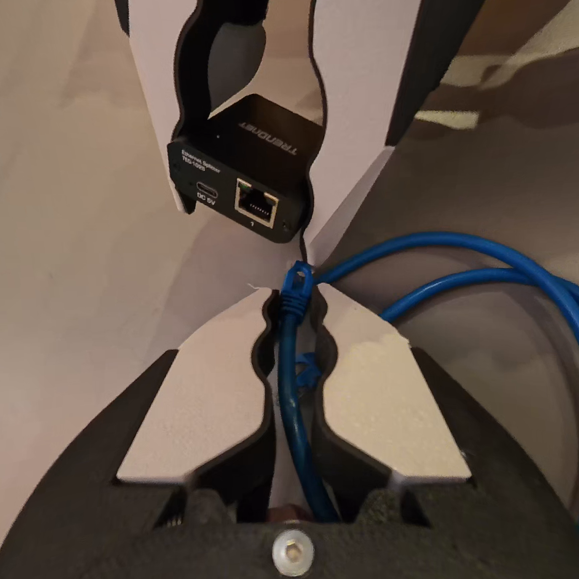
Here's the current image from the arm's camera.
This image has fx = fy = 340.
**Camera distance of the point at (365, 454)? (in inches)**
about 2.5 inches

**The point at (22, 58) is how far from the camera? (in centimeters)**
about 25.1 centimeters

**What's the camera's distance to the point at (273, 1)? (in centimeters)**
about 22.7 centimeters

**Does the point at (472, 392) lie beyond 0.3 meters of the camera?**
no

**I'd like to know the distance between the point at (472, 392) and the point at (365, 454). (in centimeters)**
about 9.4 centimeters

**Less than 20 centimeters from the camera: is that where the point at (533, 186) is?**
yes

